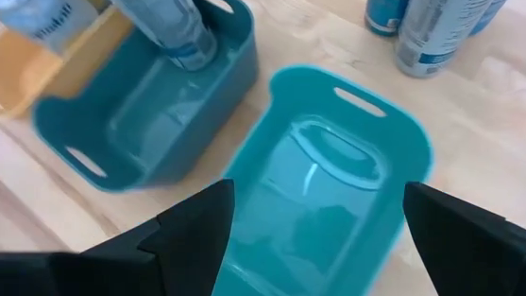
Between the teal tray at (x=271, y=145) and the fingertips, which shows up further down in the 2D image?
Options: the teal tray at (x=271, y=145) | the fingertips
the fingertips

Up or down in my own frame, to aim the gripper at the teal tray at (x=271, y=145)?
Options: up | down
down

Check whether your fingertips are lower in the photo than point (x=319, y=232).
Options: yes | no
no

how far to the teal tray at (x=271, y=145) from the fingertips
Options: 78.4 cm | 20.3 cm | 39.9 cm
20.3 cm

